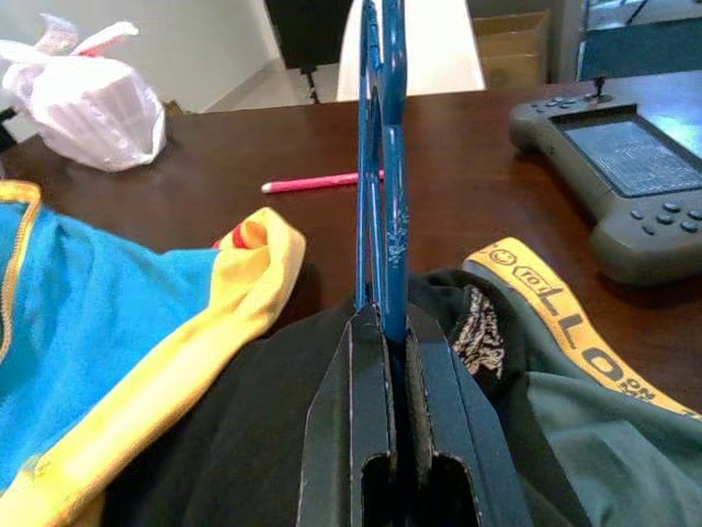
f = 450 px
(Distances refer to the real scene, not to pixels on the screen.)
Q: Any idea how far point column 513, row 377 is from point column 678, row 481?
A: about 70 millimeters
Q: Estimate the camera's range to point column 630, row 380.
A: about 223 millimeters
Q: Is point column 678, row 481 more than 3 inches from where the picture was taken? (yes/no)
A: yes
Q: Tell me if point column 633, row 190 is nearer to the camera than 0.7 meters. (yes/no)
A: yes
